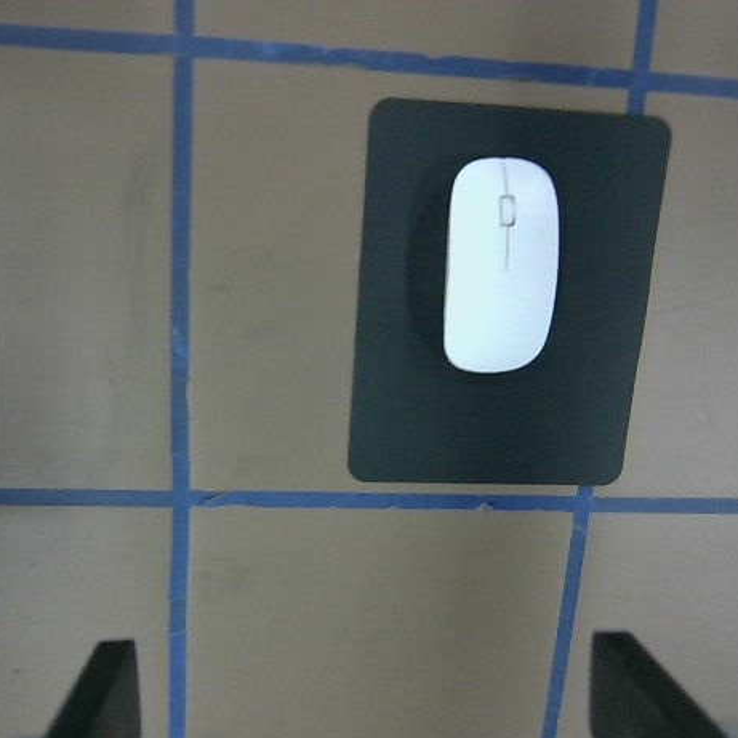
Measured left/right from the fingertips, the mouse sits 8 cm to the right.
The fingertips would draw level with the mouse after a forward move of 23 cm.
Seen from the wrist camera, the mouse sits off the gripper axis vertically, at 12 cm up.
